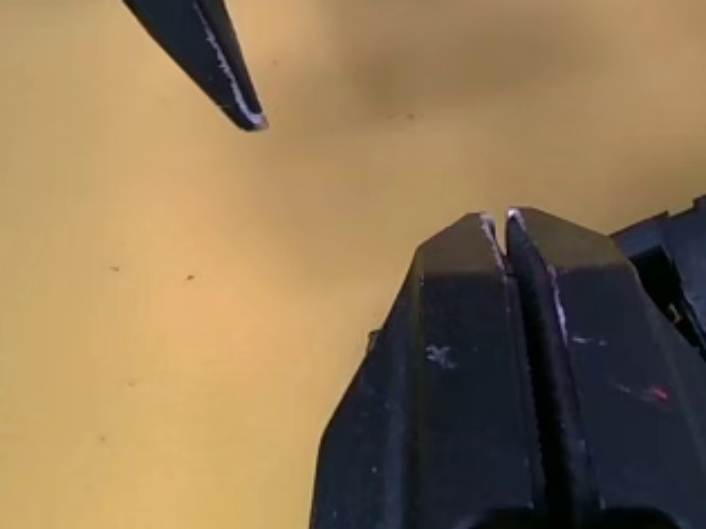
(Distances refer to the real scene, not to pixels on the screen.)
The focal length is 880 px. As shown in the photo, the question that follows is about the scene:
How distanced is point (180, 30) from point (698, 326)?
0.239 feet

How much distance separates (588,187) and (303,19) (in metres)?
0.060

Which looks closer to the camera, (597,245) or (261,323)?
(597,245)

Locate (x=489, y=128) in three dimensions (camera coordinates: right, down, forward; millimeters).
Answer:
(21, -21, 133)

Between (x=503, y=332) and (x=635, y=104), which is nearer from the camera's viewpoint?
(x=503, y=332)

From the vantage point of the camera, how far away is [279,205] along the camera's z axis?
0.136m

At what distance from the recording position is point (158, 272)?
0.450 feet

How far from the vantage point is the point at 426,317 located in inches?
2.86

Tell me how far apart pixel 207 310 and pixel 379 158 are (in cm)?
3.4

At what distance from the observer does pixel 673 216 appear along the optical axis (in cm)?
11.0

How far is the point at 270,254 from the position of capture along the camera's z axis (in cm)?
13.3

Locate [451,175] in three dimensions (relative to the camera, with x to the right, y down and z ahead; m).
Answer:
(0.015, -0.013, 0.131)

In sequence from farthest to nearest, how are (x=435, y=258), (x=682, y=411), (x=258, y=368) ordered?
(x=258, y=368)
(x=435, y=258)
(x=682, y=411)

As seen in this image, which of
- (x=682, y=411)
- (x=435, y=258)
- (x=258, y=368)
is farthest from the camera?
(x=258, y=368)

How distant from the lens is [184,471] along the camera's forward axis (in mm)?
122

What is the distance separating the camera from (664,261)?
0.107 m

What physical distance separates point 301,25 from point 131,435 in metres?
0.072

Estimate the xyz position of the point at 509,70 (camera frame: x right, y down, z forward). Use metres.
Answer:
(0.025, -0.031, 0.136)

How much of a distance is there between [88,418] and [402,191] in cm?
5.5

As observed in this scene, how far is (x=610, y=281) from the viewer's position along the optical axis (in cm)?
7.7

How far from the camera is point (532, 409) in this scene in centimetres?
6.4

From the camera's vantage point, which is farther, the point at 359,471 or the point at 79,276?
the point at 79,276

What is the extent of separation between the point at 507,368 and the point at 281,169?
7.9 cm
